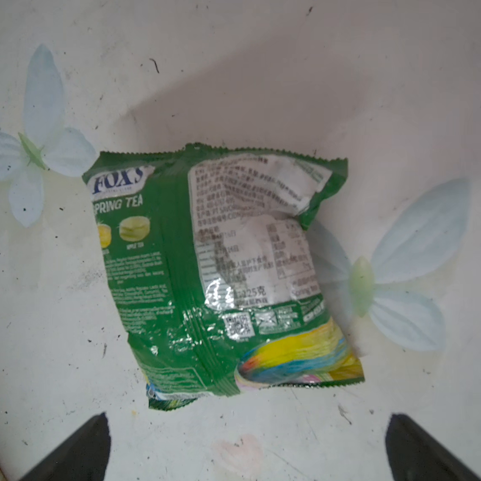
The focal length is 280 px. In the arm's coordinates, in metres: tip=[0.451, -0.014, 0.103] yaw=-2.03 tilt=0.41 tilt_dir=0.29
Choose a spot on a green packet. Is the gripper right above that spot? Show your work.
Green packet: pixel (203, 214)
Where the gripper would land: (270, 367)
Error right in the image ≈ -0.023 m
Error up in the image ≈ 0.067 m
Image right, in the arm's axes = (cos(yaw), sin(yaw)) = (cos(-2.03), sin(-2.03)) = (-0.443, -0.896)
Image up, in the arm's axes = (-sin(yaw), cos(yaw)) = (0.896, -0.443)
Move = error right · image right + error up · image up = -0.023 · (-0.443, -0.896) + 0.067 · (0.896, -0.443) = (0.070, -0.009) m
Target = tip + move = (0.451, -0.014) + (0.070, -0.009) = (0.521, -0.023) m
Distance to move = √(0.070² + (-0.009)²) = 0.071 m
Lined up (within 0.02 m)? 0.071 ≥ 0.02, so no
